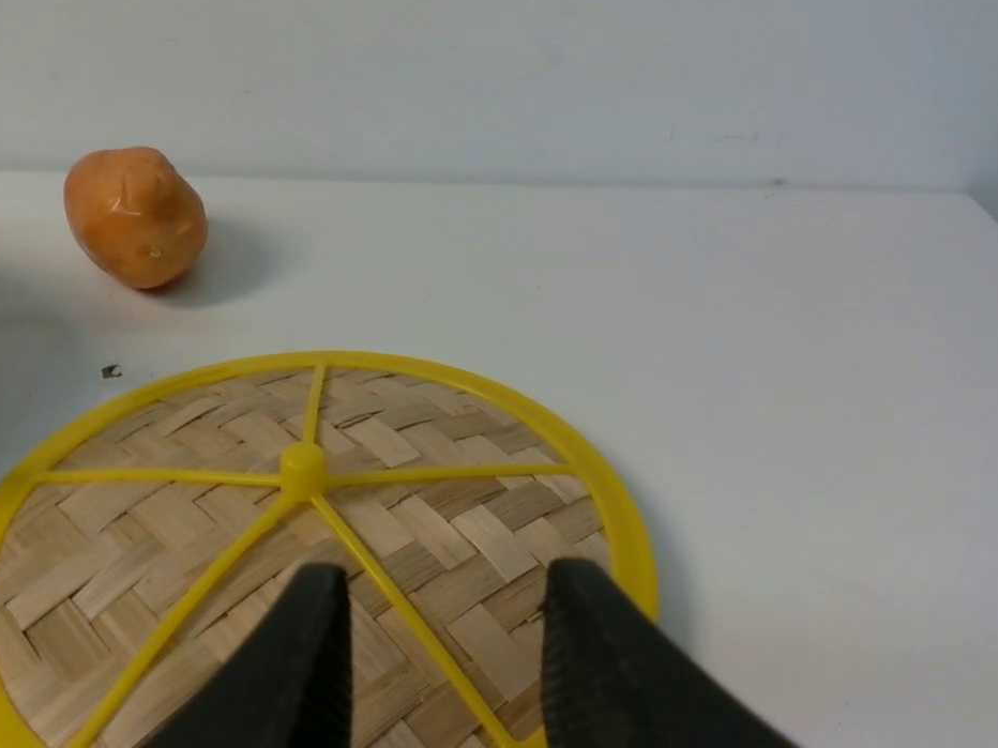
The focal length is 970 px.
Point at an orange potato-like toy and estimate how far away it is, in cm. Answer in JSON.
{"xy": [133, 205], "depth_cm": 43.3}
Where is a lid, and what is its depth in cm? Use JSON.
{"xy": [361, 460], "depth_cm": 33.7}
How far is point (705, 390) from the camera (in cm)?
40.3
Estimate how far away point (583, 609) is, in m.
0.100
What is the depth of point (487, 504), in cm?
32.3
